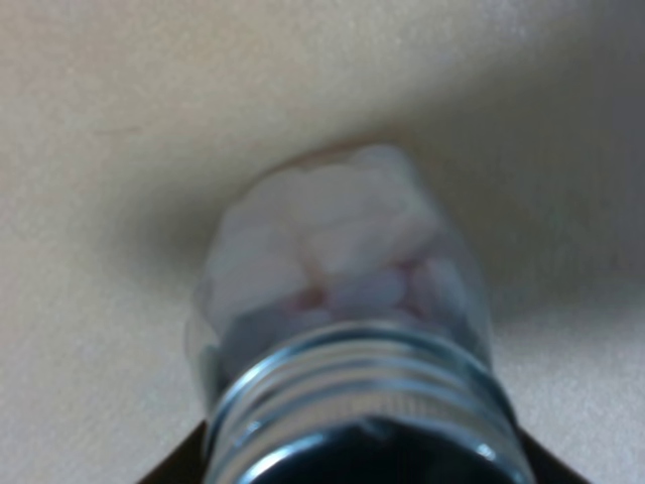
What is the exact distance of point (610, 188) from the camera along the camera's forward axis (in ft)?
0.401

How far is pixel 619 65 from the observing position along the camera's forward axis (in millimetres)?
115

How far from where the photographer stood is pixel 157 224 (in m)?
0.124

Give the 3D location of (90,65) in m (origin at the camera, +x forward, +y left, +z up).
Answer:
(0.115, 0.043, 0.032)

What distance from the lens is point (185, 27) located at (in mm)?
113

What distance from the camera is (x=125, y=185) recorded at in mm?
122

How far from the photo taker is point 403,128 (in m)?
0.119

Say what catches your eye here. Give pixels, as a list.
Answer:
- small clear glass jar [337,263]

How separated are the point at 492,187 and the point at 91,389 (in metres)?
0.096

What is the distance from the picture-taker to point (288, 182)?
0.120 meters

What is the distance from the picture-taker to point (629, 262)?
12.7 centimetres

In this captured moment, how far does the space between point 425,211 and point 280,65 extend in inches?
1.55

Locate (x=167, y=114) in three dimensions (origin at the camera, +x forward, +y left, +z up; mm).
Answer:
(118, 29, 24)

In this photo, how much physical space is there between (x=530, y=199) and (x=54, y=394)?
4.30 inches

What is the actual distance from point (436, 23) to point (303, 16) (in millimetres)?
24
